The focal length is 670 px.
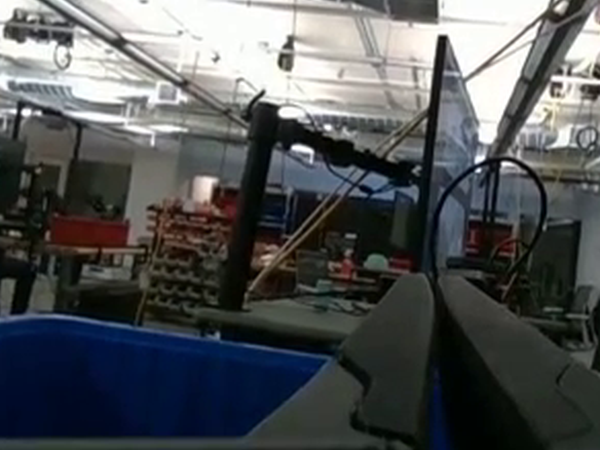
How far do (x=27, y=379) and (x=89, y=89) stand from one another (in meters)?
5.132

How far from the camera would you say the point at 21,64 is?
17.455ft

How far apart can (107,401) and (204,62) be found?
4873 mm

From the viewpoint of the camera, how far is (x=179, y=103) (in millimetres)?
5367

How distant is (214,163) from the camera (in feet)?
17.536

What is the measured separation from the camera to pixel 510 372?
70mm

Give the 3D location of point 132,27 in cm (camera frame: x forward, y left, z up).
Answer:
(510.5, 124.9, 149.4)

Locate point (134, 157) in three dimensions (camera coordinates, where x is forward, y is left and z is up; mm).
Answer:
(5433, 1292, 546)

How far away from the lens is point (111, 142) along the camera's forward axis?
5.412m

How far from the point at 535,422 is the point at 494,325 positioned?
0.075 feet

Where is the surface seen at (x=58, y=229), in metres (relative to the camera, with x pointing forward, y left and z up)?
(4.440, 1.521, -0.018)

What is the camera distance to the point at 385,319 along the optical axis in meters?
0.086

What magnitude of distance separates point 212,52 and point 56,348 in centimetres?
475.5

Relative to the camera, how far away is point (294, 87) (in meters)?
5.240

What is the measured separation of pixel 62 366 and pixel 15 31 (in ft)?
17.090

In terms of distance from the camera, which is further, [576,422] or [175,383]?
[175,383]

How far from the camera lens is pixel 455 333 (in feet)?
0.282

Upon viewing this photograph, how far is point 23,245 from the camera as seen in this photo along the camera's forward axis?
4.425m
